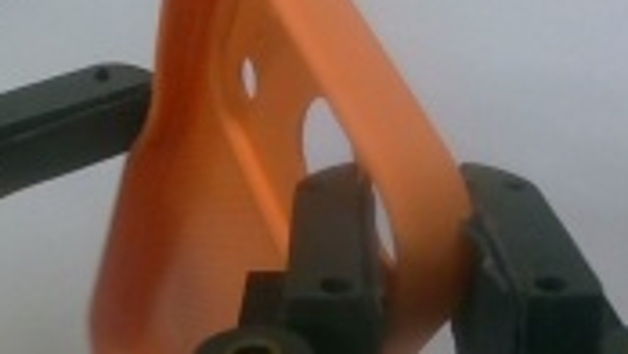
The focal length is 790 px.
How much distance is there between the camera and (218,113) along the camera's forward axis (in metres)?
0.144

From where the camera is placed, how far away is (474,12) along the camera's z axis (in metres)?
0.330

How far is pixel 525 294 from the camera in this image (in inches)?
2.81

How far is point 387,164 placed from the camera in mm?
90

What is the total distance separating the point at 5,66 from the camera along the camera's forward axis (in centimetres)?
44.8

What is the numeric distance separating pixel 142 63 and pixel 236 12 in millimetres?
283

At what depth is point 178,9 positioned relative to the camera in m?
0.132

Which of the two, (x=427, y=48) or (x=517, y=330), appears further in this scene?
(x=427, y=48)

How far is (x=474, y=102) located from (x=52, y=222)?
0.189m

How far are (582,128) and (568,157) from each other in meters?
0.013

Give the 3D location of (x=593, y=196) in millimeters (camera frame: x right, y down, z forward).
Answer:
(91, 6, 252)

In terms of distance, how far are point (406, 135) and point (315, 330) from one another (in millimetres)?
29

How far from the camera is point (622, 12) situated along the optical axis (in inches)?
11.73

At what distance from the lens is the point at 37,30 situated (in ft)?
1.519

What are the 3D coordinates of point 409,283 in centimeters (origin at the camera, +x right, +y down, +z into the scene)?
(1.1, 1.2, 8.9)

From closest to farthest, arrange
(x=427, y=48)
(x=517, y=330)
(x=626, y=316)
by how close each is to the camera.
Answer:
(x=517, y=330) → (x=626, y=316) → (x=427, y=48)

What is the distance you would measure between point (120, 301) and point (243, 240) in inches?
2.23

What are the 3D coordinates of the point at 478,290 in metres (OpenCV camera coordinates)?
(0.018, 0.012, 0.084)

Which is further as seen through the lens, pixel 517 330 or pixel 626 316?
pixel 626 316

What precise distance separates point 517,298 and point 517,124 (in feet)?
0.722

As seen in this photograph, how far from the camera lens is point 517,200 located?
0.092 m

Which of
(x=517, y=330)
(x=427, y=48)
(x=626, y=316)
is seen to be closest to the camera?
(x=517, y=330)
